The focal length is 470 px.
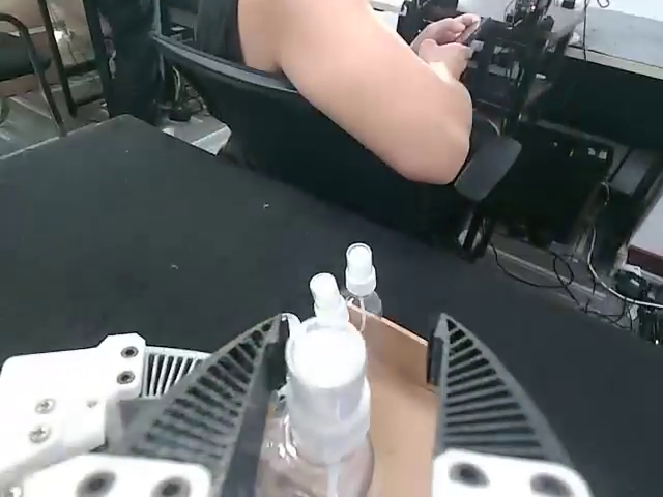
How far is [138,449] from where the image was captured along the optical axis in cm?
8.1

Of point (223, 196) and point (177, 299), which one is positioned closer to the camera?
point (177, 299)

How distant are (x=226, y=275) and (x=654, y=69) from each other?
1.15 metres

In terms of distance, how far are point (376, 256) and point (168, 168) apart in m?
0.30

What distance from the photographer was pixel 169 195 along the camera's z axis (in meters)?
0.57

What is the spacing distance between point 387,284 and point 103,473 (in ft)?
1.40

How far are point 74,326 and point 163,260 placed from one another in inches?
4.11

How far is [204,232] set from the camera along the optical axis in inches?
20.64

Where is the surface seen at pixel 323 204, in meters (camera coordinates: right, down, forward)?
(-0.002, -0.048, 0.577)

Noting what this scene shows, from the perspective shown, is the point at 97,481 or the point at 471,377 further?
the point at 471,377

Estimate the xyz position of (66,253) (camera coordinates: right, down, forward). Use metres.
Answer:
(-0.266, 0.010, 0.487)

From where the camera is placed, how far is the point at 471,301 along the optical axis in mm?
477

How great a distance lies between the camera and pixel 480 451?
82mm

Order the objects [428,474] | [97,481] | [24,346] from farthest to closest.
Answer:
[24,346] > [428,474] > [97,481]

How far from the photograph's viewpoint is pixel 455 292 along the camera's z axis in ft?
1.59

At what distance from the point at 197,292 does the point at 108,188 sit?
0.21 meters

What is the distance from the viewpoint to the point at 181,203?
1.838 feet

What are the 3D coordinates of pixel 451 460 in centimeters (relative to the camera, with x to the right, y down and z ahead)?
(2.0, 3.5, 7.7)

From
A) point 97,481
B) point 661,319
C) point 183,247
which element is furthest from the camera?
point 661,319

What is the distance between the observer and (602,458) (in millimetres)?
370

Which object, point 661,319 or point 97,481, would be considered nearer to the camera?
point 97,481

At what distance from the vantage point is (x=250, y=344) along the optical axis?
0.370 feet

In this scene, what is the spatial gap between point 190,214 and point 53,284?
0.16 meters
